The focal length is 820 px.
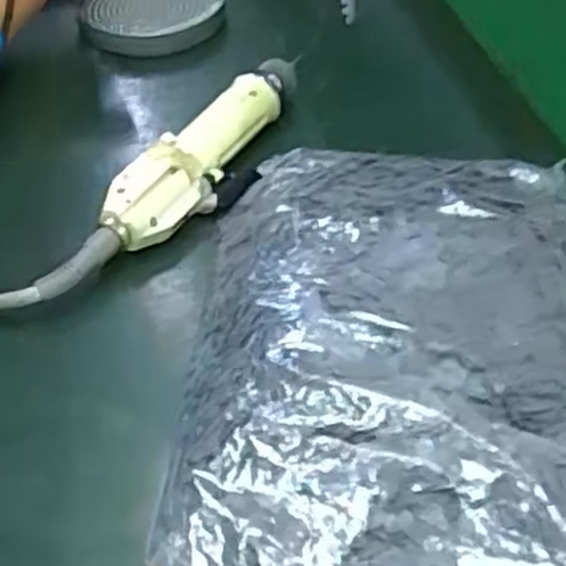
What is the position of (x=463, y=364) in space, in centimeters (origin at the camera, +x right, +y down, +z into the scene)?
(7.5, 3.4, 38.1)

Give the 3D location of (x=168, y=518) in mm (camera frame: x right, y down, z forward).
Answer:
(-48, 94, 342)

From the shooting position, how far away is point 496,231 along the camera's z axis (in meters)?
0.435

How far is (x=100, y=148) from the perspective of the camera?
2.077 ft

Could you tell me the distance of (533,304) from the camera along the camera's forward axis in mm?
407

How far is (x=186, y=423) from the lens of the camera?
14.59 inches

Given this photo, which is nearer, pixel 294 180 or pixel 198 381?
pixel 198 381

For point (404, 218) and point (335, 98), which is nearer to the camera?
point (404, 218)

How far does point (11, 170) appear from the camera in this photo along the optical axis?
62.4 centimetres

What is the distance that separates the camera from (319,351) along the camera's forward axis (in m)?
0.379

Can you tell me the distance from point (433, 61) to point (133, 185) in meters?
0.229

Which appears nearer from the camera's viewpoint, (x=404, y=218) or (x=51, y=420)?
(x=51, y=420)

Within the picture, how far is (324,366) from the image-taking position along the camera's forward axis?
0.376 m

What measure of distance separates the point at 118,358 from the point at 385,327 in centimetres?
12.8

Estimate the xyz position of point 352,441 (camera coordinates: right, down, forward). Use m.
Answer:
(0.027, 0.064, 0.358)

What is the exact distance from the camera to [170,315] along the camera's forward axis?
0.425m

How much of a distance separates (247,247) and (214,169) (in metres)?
0.061

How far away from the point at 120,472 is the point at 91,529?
0.087 ft

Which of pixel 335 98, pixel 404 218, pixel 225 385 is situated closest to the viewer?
pixel 225 385

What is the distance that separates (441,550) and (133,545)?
120 mm

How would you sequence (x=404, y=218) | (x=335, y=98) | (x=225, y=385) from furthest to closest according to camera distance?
(x=335, y=98) → (x=404, y=218) → (x=225, y=385)

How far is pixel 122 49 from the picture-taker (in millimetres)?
582

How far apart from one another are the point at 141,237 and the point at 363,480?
0.173m
